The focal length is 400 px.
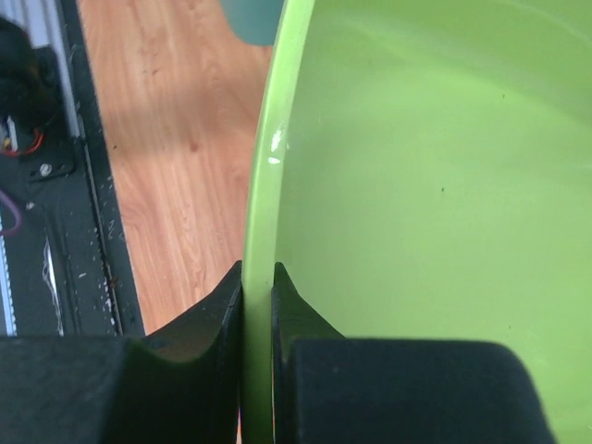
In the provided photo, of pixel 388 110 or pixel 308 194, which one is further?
pixel 388 110

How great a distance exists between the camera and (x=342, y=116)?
18.2 centimetres

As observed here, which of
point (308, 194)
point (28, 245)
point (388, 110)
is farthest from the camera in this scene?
point (28, 245)

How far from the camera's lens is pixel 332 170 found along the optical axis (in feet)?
0.586

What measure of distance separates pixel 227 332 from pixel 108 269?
1.560 feet

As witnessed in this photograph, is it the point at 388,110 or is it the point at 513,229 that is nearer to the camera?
the point at 388,110

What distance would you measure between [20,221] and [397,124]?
509mm

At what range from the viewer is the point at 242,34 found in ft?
1.863

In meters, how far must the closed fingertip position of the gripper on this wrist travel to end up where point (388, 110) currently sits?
0.103

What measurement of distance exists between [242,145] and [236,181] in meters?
0.052

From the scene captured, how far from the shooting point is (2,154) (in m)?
0.514

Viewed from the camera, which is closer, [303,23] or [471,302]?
[303,23]

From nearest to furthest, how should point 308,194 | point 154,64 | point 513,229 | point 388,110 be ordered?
1. point 308,194
2. point 388,110
3. point 513,229
4. point 154,64

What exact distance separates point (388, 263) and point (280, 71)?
11.0 centimetres

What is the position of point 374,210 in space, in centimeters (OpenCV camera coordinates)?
(3.6, -0.5, 18.8)

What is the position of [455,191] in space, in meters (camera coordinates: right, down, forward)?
(0.081, -0.016, 0.206)

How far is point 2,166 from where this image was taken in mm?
512

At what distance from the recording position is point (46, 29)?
56.3 centimetres

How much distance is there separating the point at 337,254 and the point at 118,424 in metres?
0.150

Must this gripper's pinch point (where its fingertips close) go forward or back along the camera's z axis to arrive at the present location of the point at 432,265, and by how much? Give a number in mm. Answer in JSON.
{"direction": "forward", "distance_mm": 50}

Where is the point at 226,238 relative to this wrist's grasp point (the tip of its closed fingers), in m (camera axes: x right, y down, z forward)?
(-0.077, 0.002, 0.364)

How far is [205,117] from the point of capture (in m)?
0.548

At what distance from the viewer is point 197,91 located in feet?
1.826

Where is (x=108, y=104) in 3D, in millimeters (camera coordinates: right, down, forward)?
(-264, -166, 544)

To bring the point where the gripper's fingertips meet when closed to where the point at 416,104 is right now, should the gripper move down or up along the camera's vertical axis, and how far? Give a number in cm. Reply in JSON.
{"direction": "up", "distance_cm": 7.7}

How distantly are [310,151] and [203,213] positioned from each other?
0.368 meters

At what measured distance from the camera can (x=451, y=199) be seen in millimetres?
205
